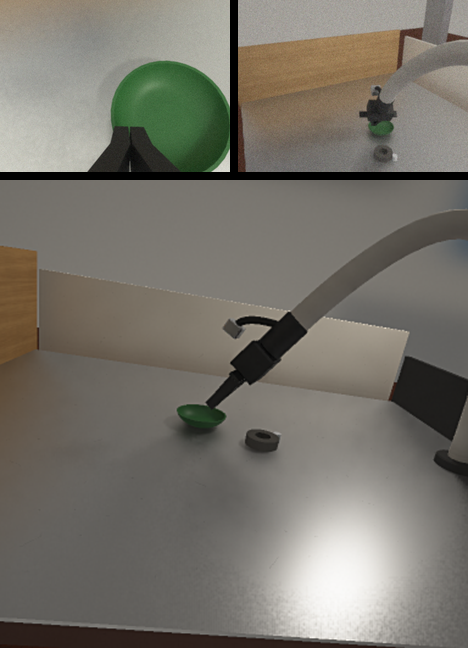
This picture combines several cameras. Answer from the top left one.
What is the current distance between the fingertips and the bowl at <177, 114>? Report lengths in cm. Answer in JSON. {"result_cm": 7.9}
